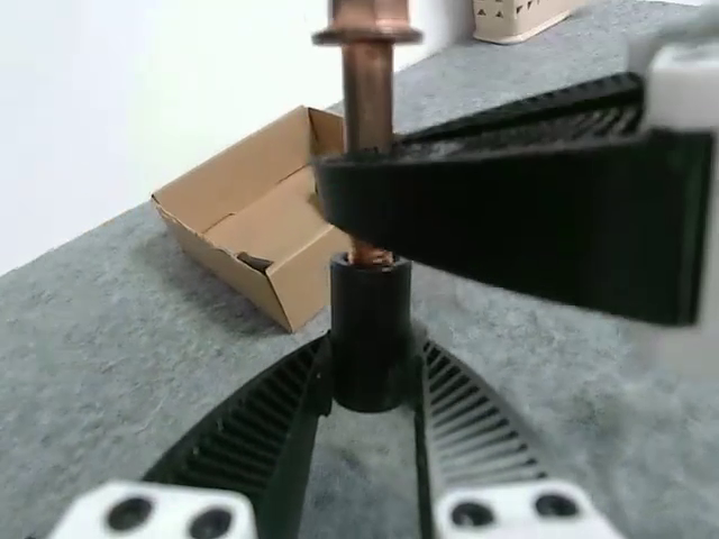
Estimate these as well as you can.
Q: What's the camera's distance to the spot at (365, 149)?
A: 4.0 inches
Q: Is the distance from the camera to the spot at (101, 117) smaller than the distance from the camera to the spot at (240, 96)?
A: Yep
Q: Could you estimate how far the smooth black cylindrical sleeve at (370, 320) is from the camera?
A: 4.4 inches
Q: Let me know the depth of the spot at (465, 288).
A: 12.1 inches
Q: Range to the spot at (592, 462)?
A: 8.6 inches
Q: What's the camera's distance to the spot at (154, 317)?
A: 13.6 inches
